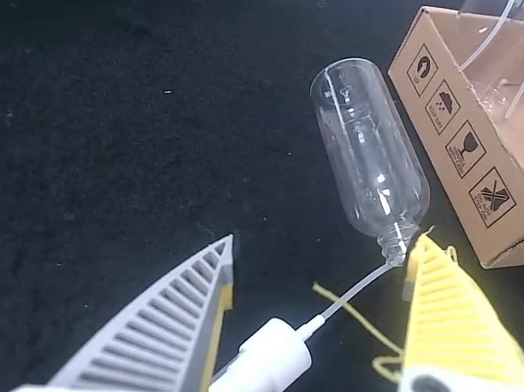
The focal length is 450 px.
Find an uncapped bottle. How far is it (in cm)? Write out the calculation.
Location: (369, 164)
Opposite edges: (334, 177), (412, 146)
Size in the image = √((412 - 334)² + (177 - 146)²) = 84 px
Actual size ≈ 4.2 cm
Depth = focal length × actual size / size in the image = 450 × 4.2 / 84 = 22.5 cm
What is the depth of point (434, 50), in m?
0.263
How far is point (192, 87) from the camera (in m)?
0.247
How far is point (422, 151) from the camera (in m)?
0.273
